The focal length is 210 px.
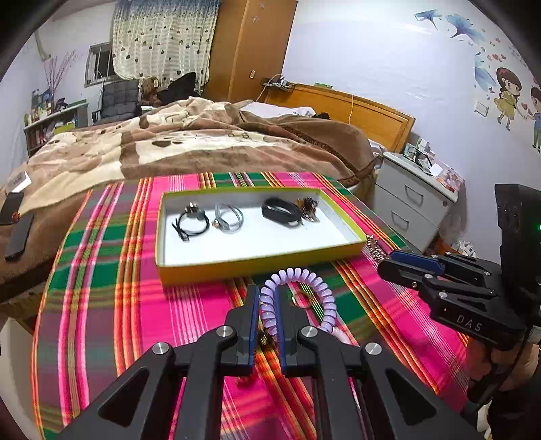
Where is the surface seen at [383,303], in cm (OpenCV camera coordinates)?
(15.3, 8.9, 23.5)

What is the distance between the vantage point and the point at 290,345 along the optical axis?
0.074 m

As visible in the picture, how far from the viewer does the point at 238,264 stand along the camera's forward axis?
21.4cm

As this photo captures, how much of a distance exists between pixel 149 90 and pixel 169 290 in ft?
8.109

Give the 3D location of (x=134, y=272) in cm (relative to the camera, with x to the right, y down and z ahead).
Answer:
(-15.6, 4.2, 20.3)

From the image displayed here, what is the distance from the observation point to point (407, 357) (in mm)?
173

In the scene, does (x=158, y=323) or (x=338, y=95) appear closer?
(x=158, y=323)

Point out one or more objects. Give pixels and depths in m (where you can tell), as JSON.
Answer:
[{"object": "lilac coil bracelet", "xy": [321, 291]}, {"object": "plaid cloth", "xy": [101, 305], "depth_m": 0.160}]

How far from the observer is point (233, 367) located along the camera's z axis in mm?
65

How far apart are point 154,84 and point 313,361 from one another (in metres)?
2.605

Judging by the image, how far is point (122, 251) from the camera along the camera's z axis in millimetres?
221

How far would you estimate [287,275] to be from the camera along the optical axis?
139 mm

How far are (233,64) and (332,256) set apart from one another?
6.765 ft

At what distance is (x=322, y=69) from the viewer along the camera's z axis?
51.83 inches

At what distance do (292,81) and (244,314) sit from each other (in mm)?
2191

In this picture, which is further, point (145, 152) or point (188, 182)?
point (145, 152)

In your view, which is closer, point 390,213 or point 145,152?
point 145,152

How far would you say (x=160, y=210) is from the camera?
0.818ft
